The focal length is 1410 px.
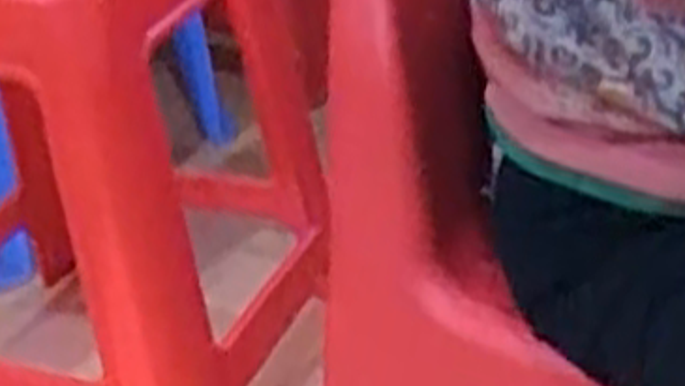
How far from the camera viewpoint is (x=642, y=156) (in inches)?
28.75

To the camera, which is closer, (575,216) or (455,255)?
(575,216)

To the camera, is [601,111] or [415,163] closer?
[601,111]

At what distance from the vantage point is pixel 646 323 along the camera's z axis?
0.764 m

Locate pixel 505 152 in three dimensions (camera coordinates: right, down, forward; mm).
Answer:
(91, -22, 785)

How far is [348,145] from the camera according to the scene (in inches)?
35.39

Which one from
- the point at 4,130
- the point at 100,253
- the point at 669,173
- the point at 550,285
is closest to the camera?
the point at 669,173

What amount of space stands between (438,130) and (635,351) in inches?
6.67

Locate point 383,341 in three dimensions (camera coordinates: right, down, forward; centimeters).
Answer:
(2.7, 9.9, 93.6)

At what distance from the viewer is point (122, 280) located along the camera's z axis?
3.379ft

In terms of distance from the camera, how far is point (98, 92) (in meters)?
1.001

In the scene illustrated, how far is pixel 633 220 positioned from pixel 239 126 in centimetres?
83.4

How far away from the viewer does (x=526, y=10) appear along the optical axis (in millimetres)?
688

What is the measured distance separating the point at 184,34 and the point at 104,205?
0.518m

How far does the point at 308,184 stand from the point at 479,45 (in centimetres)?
50.0

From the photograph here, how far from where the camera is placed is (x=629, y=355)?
0.776 m

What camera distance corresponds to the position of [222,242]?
139.0cm

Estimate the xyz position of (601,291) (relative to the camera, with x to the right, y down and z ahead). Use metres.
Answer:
(0.144, 0.055, 0.781)

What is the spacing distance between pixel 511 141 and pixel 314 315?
0.534 m

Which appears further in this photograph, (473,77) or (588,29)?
(473,77)

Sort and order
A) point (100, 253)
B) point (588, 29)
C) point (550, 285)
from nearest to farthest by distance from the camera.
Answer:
1. point (588, 29)
2. point (550, 285)
3. point (100, 253)

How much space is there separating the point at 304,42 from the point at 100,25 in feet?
1.298

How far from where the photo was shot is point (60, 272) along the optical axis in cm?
144.4
